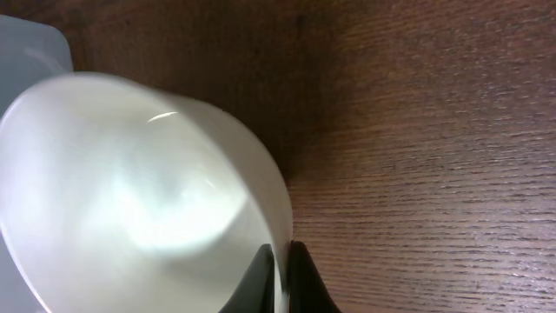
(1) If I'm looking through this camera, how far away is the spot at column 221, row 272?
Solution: 13.3cm
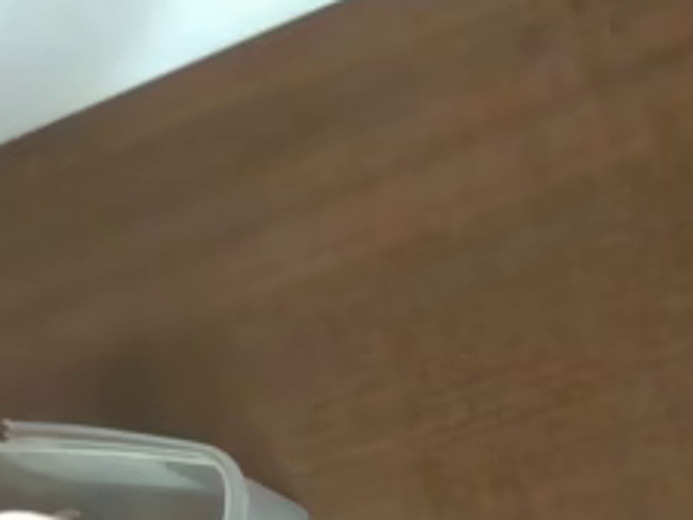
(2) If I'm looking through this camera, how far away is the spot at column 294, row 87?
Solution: 54.0cm
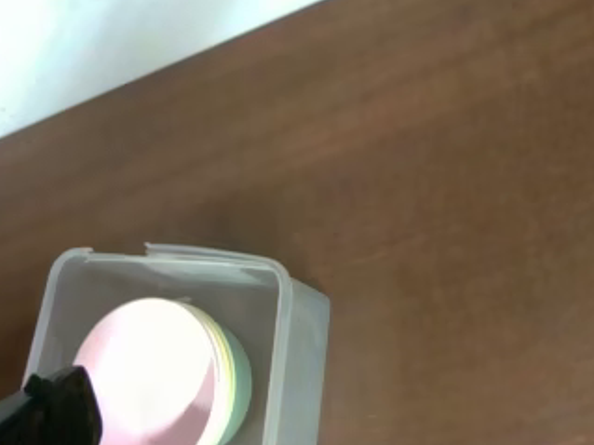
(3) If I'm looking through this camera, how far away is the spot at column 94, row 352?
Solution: 45.6cm
